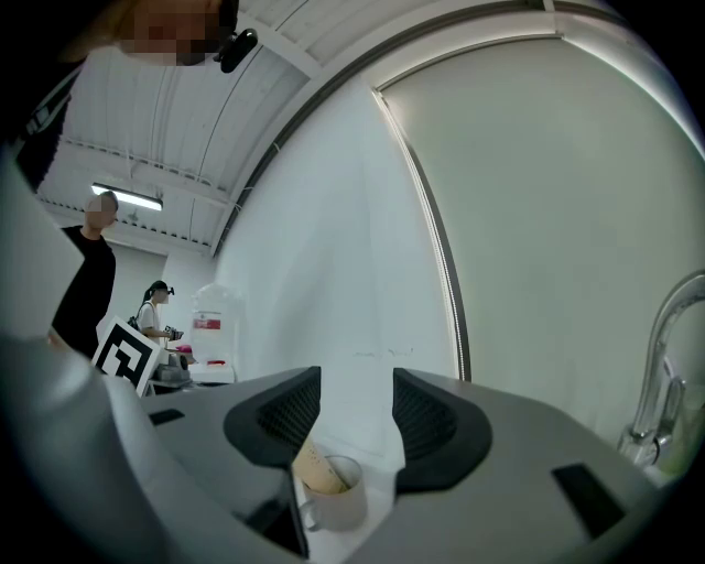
Taking the spot at [380, 435] as the reference, the spot at [481, 369] is farther away by 6.2 cm.
The camera's distance to the spot at [469, 156] comes out to 38.5 cm.
Between the spot at [218, 223] and the spot at [300, 147], the greater distance from the camera belongs to the spot at [218, 223].
Straight-line distance, the spot at [215, 275] to the spot at [218, 223]: 105.3 cm.
In terms of distance to the camera, between the spot at [258, 375] and the spot at [215, 275] the larger belongs to the spot at [215, 275].
The actual distance between the spot at [380, 435] and the spot at [300, 147] is close to 137.0 cm.
